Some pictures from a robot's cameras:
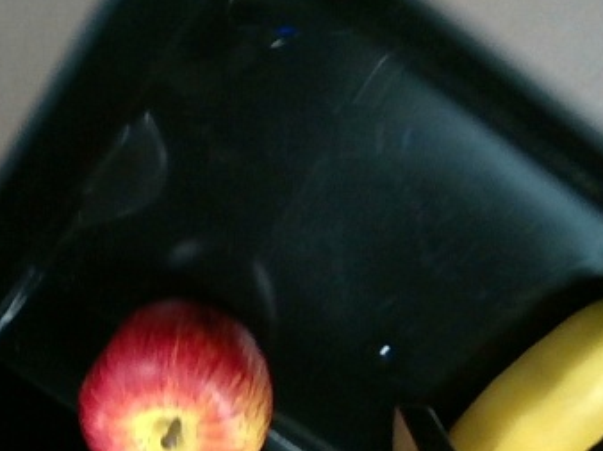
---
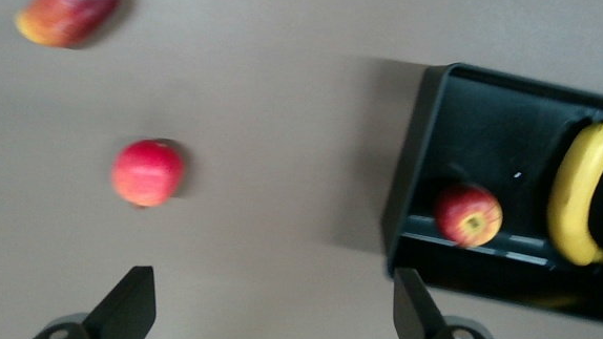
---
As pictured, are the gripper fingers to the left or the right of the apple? left
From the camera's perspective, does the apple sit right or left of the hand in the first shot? left
